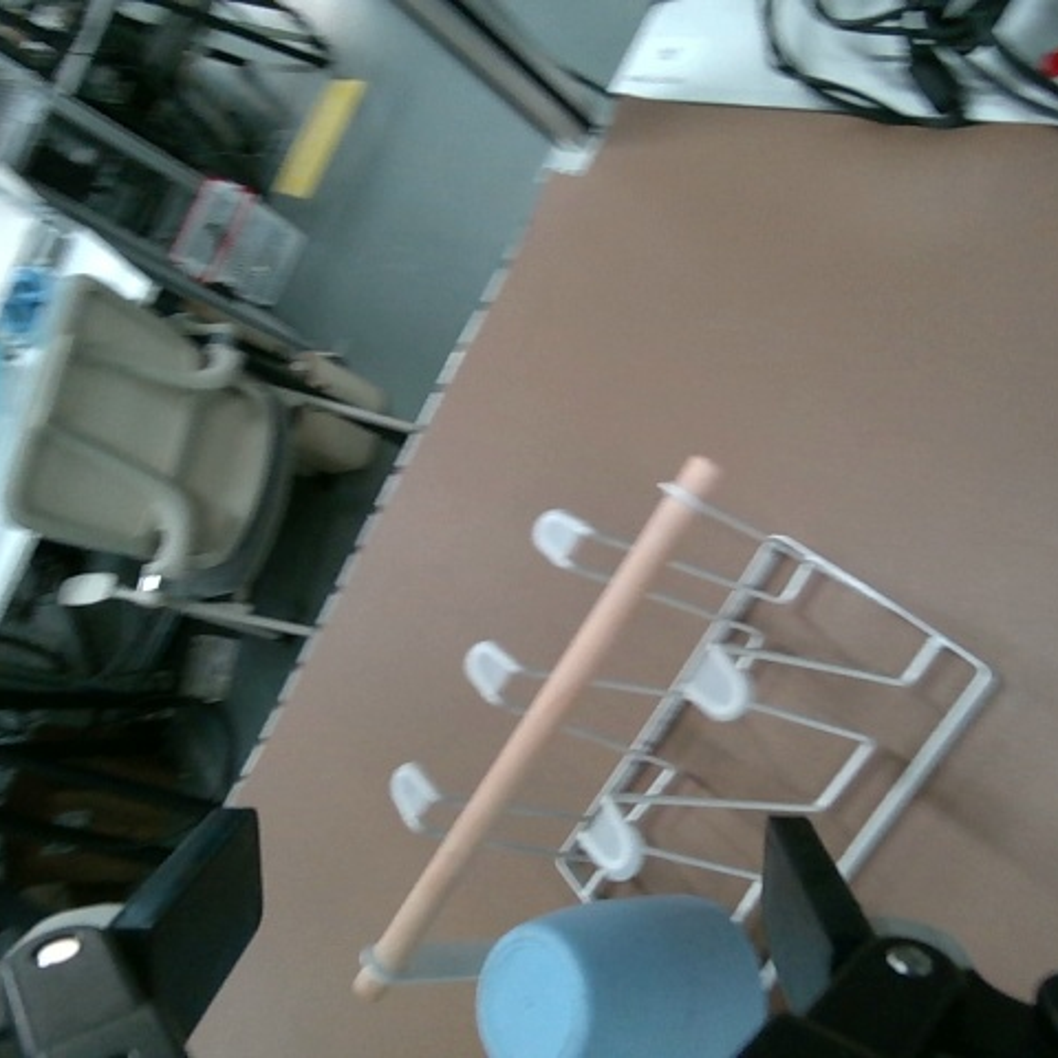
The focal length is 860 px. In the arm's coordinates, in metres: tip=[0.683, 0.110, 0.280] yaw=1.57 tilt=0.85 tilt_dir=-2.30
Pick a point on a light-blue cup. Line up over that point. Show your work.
Light-blue cup: pixel (644, 975)
Where the gripper would land: (966, 890)
Offset right in the picture ≈ -0.077 m
Offset up in the picture ≈ -0.027 m
Picture right, in the arm's axes = (cos(yaw), sin(yaw)) = (cos(1.57), sin(1.57)) = (0.001, 1.000)
Picture up, in the arm's axes = (-sin(yaw), cos(yaw)) = (-1.000, 0.001)
Move = offset right * picture right + offset up * picture up = -0.077 * (0.001, 1.000) + (-0.027) * (-1.000, 0.001) = (0.027, -0.077) m
New position = tip + move = (0.683, 0.110) + (0.027, -0.077) = (0.710, 0.033) m
Distance to move = sqrt(0.027^2 + (-0.077)^2) = 0.082 m
Lined up already (within 0.02 m)? 0.082 >= 0.02, so no
